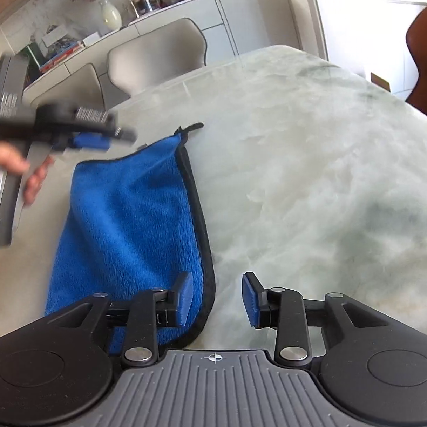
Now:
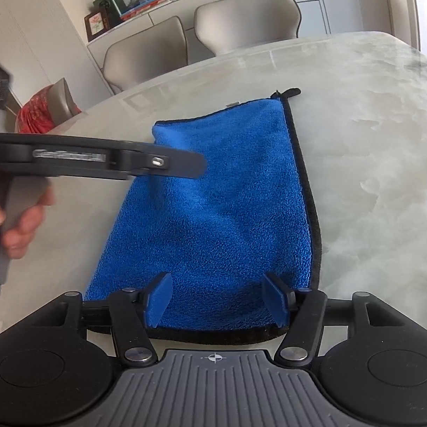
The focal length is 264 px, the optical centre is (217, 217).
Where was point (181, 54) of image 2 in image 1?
[97, 100]
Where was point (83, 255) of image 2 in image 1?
[32, 304]
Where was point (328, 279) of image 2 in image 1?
[225, 283]
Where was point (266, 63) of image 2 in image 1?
[168, 101]
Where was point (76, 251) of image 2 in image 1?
[26, 302]
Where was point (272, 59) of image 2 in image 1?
[174, 94]
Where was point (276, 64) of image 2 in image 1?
[177, 99]
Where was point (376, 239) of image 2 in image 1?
[264, 239]
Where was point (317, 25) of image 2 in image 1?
[224, 48]
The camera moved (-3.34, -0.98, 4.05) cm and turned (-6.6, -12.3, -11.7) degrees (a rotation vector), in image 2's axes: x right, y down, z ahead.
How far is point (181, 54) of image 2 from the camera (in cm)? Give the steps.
In image 1: (97, 100)
Lens distortion: too large to triangulate
Depth by eye ≈ 101.8 cm
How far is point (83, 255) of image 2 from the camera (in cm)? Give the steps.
In image 1: (32, 304)
Lens distortion: too large to triangulate
Depth by eye ≈ 26.7 cm
